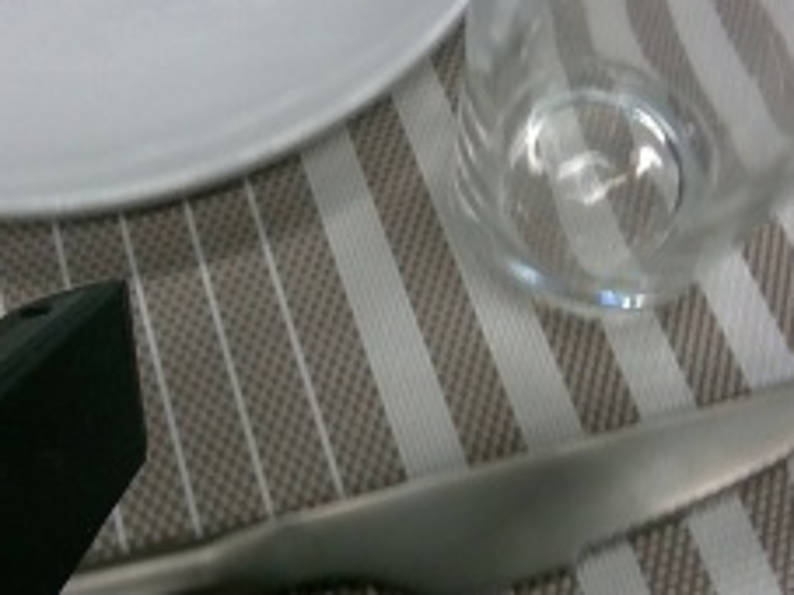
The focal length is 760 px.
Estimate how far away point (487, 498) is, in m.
0.131
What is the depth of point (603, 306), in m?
0.150
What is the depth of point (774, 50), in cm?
17.2
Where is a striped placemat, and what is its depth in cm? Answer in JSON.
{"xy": [355, 369], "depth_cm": 14.4}
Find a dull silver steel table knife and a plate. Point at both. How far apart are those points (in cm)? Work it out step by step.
Dull silver steel table knife: pixel (449, 537), depth ≈ 13.0 cm
Plate: pixel (12, 43), depth ≈ 16.0 cm
Gap in the image plane ≈ 13.2 cm
Depth gap = 16.0 - 13.0 = 3.0 cm
Total distance = sqrt(gap in the image plane^2 + depth gap^2) = sqrt(13.2^2 + 3.0^2) = 13.5 cm
